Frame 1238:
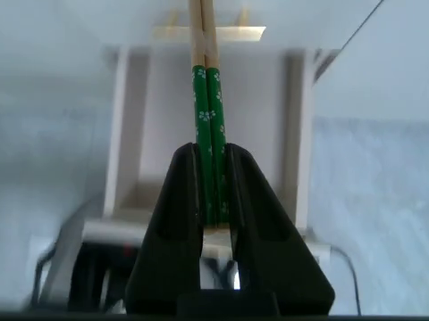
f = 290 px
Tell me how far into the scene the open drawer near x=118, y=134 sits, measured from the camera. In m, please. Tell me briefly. The distance from the camera to the open drawer near x=118, y=134 is 0.526 m.
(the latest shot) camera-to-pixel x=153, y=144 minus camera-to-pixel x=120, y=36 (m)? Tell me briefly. How much farther pixel x=153, y=144 is than pixel x=120, y=36 from the camera: 0.223 m.
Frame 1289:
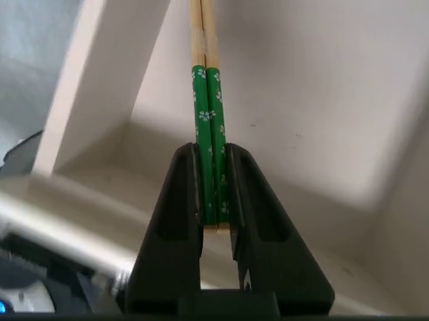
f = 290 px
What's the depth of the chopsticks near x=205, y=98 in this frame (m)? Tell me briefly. The chopsticks near x=205, y=98 lies at roughly 0.136 m from the camera.
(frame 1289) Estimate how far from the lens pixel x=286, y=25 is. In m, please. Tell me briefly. Seen from the camera, pixel x=286, y=25 lies at a depth of 0.359 m.
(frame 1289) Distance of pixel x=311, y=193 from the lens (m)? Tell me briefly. Pixel x=311, y=193 appears at a camera distance of 0.364 m.
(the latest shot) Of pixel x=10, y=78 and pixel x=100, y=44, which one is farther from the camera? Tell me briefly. Of the pair pixel x=100, y=44 and pixel x=10, y=78, the one farther out is pixel x=10, y=78.
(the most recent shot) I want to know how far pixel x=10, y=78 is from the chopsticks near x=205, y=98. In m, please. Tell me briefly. The vector from pixel x=10, y=78 to the chopsticks near x=205, y=98 has a length of 0.851 m.
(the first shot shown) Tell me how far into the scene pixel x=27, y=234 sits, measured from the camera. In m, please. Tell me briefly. The distance between the lens and pixel x=27, y=234 is 1.069 m.
